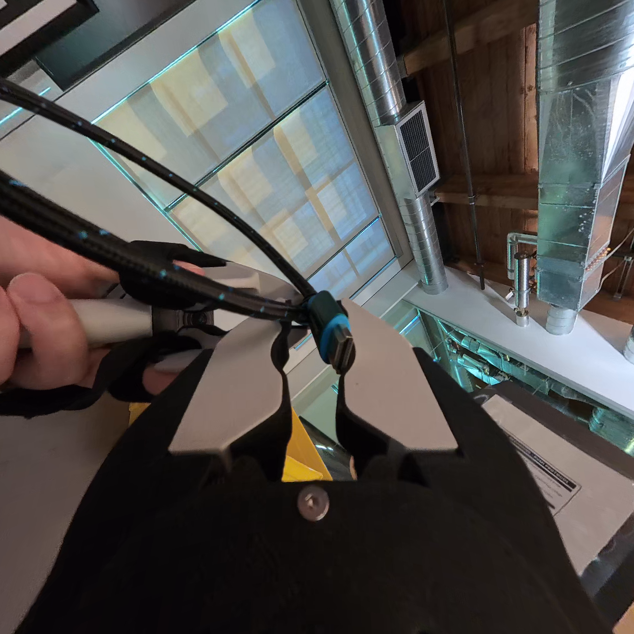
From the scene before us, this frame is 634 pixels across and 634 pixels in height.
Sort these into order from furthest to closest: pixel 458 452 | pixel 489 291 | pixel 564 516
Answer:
pixel 489 291 → pixel 564 516 → pixel 458 452

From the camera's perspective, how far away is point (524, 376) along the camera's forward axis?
3369 millimetres

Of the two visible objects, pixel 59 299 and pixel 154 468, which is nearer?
pixel 154 468

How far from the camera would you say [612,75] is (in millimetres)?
1191

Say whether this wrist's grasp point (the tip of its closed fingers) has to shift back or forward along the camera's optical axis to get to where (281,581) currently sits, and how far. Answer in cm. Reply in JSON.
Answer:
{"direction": "back", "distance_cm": 10.4}

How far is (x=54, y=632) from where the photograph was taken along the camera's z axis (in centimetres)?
3.7

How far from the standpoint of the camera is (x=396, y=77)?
2.121 metres

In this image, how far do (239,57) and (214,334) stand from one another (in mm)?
3076

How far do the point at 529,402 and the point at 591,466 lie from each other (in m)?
0.146

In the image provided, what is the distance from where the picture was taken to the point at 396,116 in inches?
88.87

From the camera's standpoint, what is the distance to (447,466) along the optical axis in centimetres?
6.0

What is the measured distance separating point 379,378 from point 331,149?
3394mm

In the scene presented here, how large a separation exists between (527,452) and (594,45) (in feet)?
5.971

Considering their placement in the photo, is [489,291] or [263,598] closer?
[263,598]

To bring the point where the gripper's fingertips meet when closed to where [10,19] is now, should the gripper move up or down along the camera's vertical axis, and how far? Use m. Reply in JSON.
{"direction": "up", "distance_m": 0.519}

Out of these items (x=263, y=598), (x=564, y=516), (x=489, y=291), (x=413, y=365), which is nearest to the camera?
(x=263, y=598)

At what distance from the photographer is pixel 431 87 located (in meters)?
2.561

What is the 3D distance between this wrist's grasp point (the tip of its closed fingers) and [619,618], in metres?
0.482

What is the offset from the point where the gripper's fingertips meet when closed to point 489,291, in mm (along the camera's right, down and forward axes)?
(2118, -303, 3118)

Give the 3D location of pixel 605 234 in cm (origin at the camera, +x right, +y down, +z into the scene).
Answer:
(198.8, -56.5, 183.1)

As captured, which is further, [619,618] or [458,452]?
[619,618]

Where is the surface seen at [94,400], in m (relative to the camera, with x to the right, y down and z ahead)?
(-0.110, 0.041, 0.132)

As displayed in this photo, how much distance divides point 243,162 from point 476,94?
2.161 metres

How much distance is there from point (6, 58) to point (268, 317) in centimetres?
85.0

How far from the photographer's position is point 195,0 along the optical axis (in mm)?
1929

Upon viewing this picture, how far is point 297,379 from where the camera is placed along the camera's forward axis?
370.8 cm

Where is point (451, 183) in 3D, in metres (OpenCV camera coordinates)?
(1.505, -1.498, 2.976)
